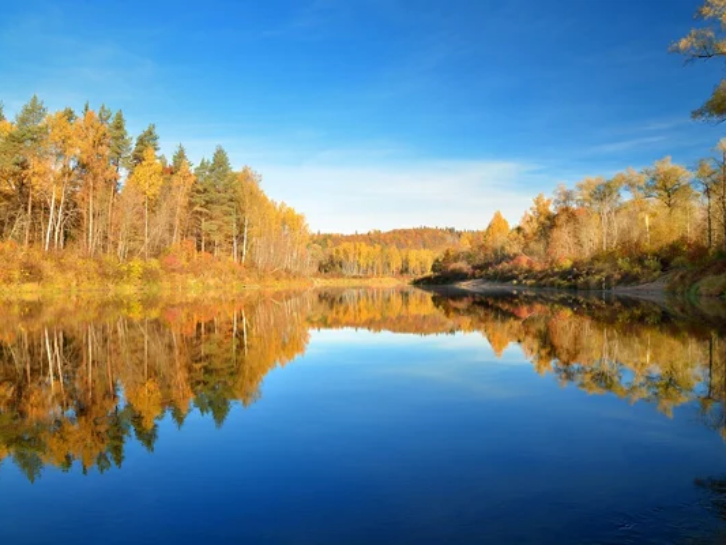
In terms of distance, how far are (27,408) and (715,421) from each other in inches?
376

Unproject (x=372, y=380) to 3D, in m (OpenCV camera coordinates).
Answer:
(0.18, 2.12, 10.40)

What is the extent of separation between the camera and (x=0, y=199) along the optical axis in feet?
143

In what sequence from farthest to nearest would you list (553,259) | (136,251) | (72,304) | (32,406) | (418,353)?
(553,259) → (136,251) → (72,304) → (418,353) → (32,406)

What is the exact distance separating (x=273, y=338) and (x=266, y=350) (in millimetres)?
2617

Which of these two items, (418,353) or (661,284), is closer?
(418,353)

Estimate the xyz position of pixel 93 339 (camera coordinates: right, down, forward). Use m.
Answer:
(-7.58, 1.90, 14.71)

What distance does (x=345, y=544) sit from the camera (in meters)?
3.85

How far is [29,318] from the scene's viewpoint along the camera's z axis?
20.2 m

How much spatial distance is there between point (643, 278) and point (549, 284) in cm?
1838

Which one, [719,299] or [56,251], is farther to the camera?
[56,251]

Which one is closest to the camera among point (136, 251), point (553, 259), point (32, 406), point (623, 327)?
point (32, 406)

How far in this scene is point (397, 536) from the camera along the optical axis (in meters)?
3.98

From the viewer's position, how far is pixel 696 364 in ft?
35.1

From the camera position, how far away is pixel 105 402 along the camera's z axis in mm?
8099

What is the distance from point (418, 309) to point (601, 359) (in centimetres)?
2029

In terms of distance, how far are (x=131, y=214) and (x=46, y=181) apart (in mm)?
7304

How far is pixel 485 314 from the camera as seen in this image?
88.8 feet

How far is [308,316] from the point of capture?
85.5 feet

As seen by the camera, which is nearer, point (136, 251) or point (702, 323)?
point (702, 323)

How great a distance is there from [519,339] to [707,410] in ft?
28.4

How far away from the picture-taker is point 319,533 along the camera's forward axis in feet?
13.3

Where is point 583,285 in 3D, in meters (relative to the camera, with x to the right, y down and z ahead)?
(21.84, 1.28, 53.06)
